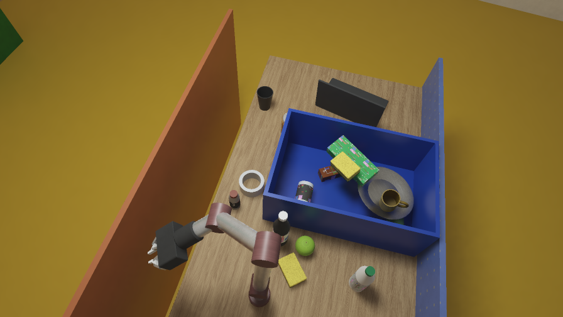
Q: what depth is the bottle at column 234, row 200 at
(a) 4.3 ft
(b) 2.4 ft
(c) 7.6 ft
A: a
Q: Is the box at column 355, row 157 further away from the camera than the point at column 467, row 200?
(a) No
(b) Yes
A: a
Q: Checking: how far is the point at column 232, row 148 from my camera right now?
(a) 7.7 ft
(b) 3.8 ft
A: a
